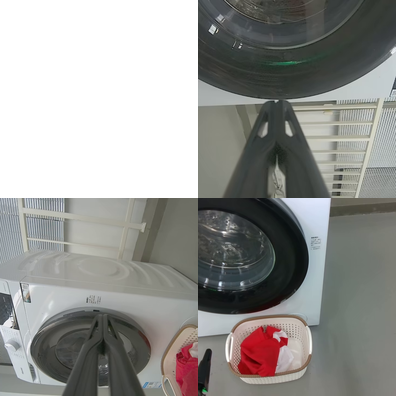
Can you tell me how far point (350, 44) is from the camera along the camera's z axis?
410 mm

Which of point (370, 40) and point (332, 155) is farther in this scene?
point (332, 155)

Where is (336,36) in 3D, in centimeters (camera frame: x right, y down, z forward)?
(7.1, -11.1, 41.0)

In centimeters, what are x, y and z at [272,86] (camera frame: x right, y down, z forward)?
(-4.9, -2.4, 45.3)

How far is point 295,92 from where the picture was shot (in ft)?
1.512

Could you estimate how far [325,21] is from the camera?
411 mm

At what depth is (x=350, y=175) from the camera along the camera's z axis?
2.448 metres

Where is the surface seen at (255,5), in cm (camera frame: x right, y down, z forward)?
(-7.9, -17.8, 42.1)

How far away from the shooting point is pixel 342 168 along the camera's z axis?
238.1cm

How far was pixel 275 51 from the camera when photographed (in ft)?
1.407

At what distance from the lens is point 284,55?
0.431m

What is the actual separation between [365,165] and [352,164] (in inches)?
5.74

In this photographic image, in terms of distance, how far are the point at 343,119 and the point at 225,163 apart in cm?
101.9

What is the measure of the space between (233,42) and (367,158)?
6.547 ft

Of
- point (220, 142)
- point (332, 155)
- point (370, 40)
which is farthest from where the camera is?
point (332, 155)

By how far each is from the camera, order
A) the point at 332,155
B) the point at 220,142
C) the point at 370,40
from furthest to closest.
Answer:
the point at 332,155 → the point at 220,142 → the point at 370,40

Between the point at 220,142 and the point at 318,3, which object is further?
the point at 220,142

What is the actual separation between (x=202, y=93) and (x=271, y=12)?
0.254 meters

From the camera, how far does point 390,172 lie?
2.525 metres

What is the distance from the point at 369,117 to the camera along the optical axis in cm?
190.3

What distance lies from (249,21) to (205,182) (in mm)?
995

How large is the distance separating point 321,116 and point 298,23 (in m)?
1.597
